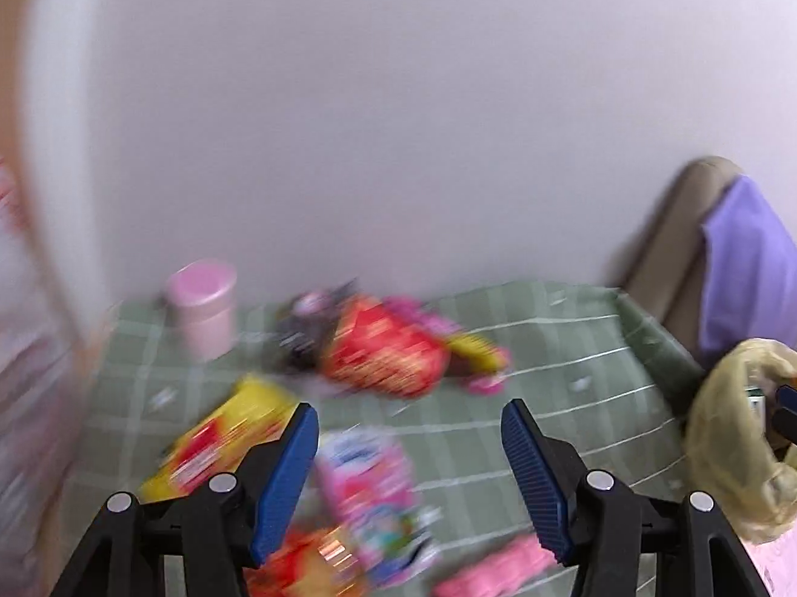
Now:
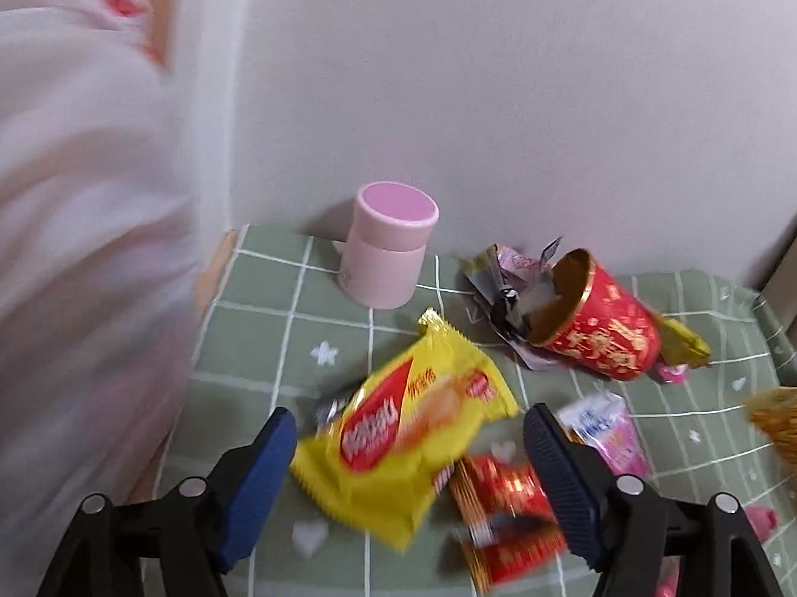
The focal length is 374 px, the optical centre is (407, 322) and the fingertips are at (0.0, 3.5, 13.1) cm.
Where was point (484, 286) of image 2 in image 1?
[290, 330]
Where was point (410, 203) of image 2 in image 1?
[208, 280]
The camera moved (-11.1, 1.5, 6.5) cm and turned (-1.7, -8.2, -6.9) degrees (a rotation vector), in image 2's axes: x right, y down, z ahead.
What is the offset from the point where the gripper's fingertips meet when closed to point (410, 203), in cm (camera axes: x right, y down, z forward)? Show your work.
Same point in image 1: (208, 280)
Lens distortion: too large to triangulate
Depth by eye: about 21.2 cm
Right of the camera: about 0.2 cm
Down from the camera: about -7.0 cm
Offset = (right, down, depth) - fingertips = (0.2, -7.0, 21.2) - (0.0, 3.5, 13.1) = (0.2, -10.5, 8.1) cm
Would closing now pinch that exact spot? no
